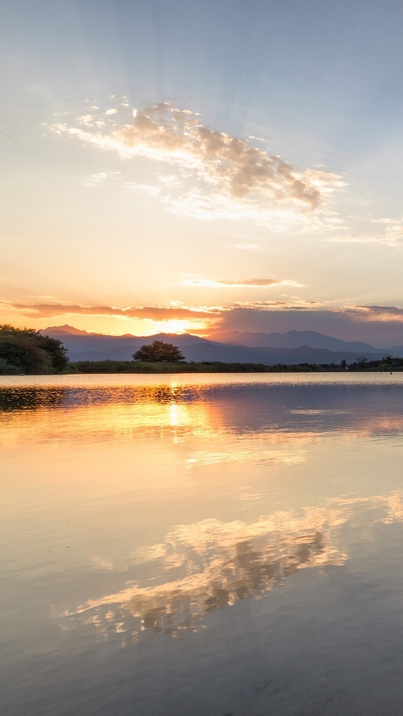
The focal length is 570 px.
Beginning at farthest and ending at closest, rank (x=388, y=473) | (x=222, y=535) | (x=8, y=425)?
(x=8, y=425) > (x=388, y=473) > (x=222, y=535)

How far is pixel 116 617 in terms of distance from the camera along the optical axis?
5.07m

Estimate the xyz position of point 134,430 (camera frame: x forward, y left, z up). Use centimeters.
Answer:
(2102, 249, -274)

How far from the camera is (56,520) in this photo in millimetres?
8694

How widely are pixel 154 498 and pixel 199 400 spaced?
27843 mm

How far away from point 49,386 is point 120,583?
51.6 metres

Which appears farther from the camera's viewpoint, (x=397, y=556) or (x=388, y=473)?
(x=388, y=473)

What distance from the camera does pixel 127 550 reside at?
7136 millimetres

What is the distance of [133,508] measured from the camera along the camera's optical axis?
940 centimetres

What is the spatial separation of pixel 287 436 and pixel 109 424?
783cm

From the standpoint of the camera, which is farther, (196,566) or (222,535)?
(222,535)

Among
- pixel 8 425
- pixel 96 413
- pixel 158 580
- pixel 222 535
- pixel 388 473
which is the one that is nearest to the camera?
pixel 158 580

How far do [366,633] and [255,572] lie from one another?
1.71m

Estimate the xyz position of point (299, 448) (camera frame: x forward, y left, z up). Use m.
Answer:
(16.01, -2.77, -2.58)

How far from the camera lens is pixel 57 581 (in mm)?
6061

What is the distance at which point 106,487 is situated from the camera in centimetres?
1111

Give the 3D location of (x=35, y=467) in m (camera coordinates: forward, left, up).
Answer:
(13.42, 3.98, -2.63)

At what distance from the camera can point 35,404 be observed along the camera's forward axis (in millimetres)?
31878

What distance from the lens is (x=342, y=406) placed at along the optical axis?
32.0 metres

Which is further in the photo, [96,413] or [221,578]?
[96,413]

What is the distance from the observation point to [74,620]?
503cm

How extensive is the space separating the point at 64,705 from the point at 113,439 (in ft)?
48.3

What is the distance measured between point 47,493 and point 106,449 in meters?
5.58
